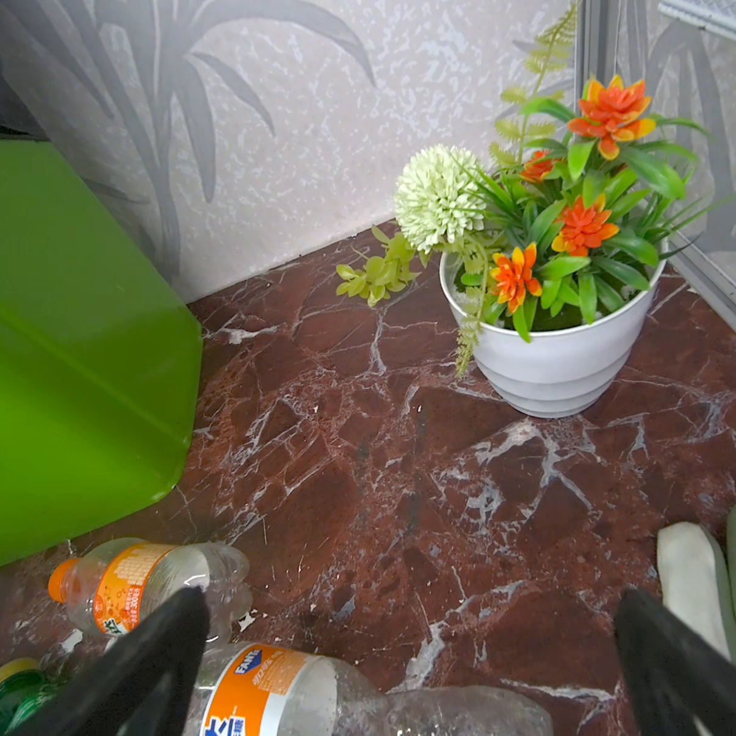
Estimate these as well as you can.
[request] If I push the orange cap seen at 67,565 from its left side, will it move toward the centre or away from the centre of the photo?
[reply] toward the centre
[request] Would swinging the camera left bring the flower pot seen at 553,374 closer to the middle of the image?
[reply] no
